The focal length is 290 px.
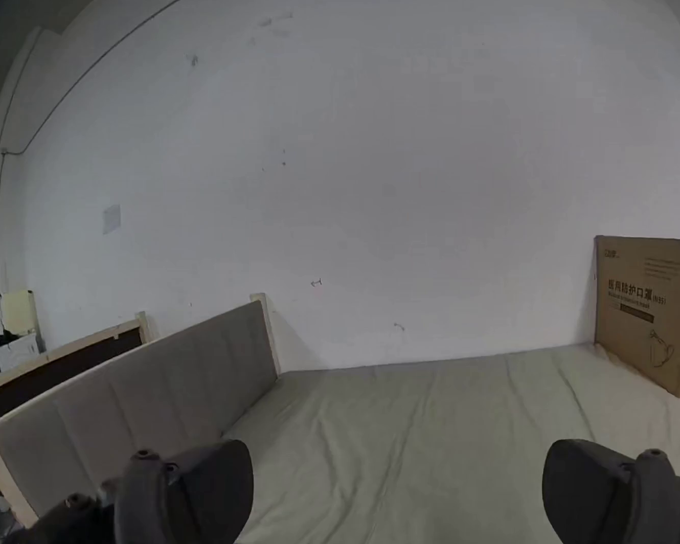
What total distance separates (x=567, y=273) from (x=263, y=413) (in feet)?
4.35

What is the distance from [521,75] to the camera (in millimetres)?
936

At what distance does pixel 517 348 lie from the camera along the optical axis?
3.435ft

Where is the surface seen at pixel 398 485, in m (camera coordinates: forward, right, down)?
(0.485, 0.105, 0.444)

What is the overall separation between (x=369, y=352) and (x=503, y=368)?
0.56m

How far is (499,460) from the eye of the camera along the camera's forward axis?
18.69 inches

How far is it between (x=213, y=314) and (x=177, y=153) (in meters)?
0.88

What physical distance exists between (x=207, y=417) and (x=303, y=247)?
2.480ft

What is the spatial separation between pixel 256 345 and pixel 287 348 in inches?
7.71

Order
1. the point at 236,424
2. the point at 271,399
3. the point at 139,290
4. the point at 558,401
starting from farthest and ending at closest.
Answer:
1. the point at 139,290
2. the point at 271,399
3. the point at 236,424
4. the point at 558,401

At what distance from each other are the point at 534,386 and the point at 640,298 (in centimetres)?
53.2

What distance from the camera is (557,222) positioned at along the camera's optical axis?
38.02 inches

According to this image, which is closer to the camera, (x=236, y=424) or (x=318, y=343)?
(x=236, y=424)

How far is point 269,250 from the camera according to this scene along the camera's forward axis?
1.27 m

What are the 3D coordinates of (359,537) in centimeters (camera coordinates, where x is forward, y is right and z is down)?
(36.8, 1.0, 46.3)

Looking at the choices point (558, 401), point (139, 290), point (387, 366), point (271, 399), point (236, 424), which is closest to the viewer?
point (558, 401)

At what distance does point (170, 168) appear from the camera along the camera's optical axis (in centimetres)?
138.8

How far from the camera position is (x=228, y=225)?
4.323 ft

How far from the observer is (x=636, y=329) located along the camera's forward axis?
0.65m

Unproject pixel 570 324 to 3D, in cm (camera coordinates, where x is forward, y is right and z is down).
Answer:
(97.6, 99.4, 20.3)

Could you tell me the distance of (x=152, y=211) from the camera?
4.716 feet

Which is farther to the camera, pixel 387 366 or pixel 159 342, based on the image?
pixel 387 366

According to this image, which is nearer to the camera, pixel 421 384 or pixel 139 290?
pixel 421 384
